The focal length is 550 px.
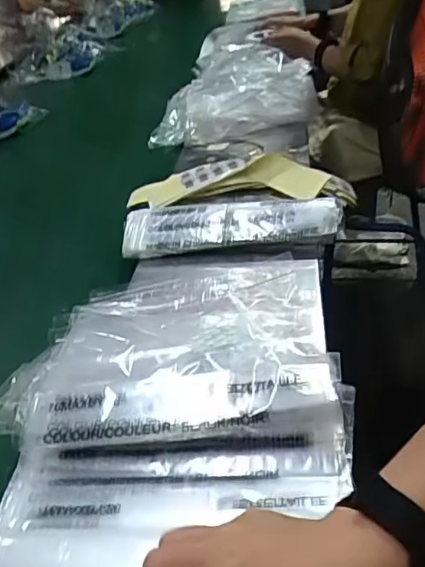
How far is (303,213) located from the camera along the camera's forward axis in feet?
2.328

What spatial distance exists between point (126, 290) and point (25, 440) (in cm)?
25.7

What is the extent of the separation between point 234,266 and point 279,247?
6.3 cm

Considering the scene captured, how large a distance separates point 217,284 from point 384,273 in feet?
4.672

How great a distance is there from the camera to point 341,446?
0.433 metres

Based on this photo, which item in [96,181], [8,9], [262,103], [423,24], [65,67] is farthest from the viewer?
[8,9]

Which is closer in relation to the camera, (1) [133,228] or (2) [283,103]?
(1) [133,228]

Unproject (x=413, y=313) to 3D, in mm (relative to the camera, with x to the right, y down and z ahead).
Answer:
(645, 97, 1743)

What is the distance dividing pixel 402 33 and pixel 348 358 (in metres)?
1.135

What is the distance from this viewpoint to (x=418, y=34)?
73.7 cm

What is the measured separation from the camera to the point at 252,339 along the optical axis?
1.646ft

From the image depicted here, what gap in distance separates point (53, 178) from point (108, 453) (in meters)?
0.993

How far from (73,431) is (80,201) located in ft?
2.970

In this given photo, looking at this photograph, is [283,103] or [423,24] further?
[283,103]

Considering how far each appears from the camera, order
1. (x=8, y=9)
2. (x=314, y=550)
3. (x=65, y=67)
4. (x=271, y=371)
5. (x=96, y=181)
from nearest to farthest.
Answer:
(x=314, y=550), (x=271, y=371), (x=96, y=181), (x=65, y=67), (x=8, y=9)

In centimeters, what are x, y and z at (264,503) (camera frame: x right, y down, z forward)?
(3.8, 16.2, 39.7)

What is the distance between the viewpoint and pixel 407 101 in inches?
31.84

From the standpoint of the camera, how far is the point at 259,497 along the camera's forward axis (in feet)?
1.320

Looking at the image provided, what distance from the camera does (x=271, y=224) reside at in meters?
0.711

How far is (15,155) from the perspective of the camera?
1.350m

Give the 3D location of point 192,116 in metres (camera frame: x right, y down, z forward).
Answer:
(-0.042, -0.350, 1.156)

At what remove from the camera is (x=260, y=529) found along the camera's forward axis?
293mm

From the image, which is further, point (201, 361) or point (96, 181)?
point (96, 181)
